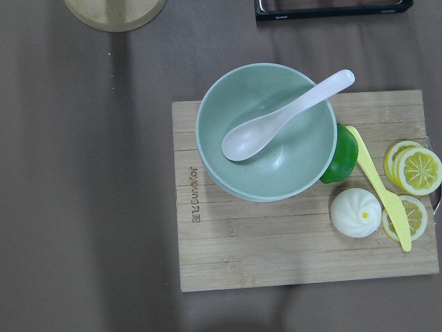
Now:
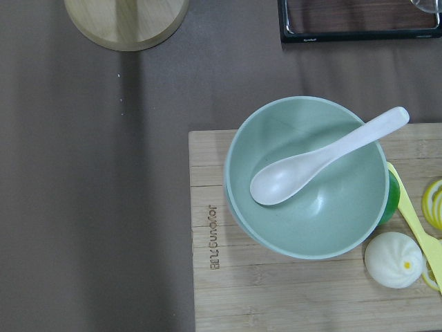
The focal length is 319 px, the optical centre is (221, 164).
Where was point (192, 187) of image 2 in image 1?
[175, 151]
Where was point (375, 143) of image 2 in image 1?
[326, 102]
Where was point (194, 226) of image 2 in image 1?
[178, 185]
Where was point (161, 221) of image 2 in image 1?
[149, 182]
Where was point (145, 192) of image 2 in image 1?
[134, 157]
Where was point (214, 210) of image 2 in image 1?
[195, 171]
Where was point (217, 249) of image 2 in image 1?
[198, 205]
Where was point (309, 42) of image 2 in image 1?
[282, 19]
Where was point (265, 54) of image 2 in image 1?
[241, 31]
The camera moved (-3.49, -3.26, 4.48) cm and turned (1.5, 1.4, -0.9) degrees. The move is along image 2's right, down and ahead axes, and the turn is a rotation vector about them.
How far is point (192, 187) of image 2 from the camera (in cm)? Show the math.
Match in image 1: (175, 151)
Lens distortion: small
With the camera's turn undone = (175, 151) rotated by (-1.5, -1.4, 0.9) degrees = (167, 159)
Parallax in y = 159 − 187 = -28 px
Pixels from centre = 159 − 164 = -5 px
Depth = (focal length × move down − pixels from centre × move ahead) ÷ parallax = (319 × (-3.26) − (-5) × 4.48) ÷ (-28) = (-1039.94 − (-22.4)) ÷ (-28) = -1017.54 ÷ (-28) = 36.3 cm
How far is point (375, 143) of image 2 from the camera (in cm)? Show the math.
Match in image 1: (326, 102)
Lens distortion: small
With the camera's turn undone = (326, 102) rotated by (-1.5, -1.4, 0.9) degrees = (318, 113)
Parallax in x = 318 − 375 = -57 px
Pixels from centre = 318 − 221 = 97 px
Depth = (focal length × move right − pixels from centre × move ahead) ÷ parallax = (319 × (-3.49) − 97 × 4.48) ÷ (-57) = (-1113.31 − 434.56) ÷ (-57) = -1547.87 ÷ (-57) = 27.2 cm
